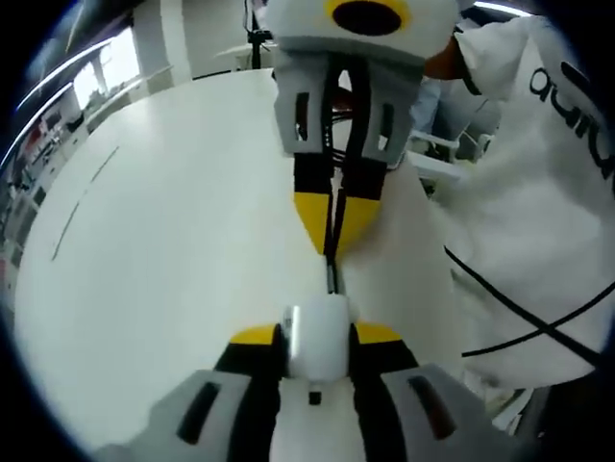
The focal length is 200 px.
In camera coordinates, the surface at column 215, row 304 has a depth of 5 in.
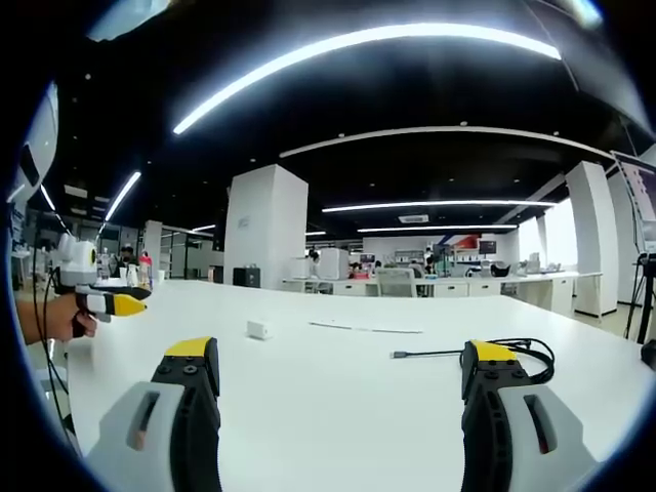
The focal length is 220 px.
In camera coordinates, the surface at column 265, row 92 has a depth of 73 in.
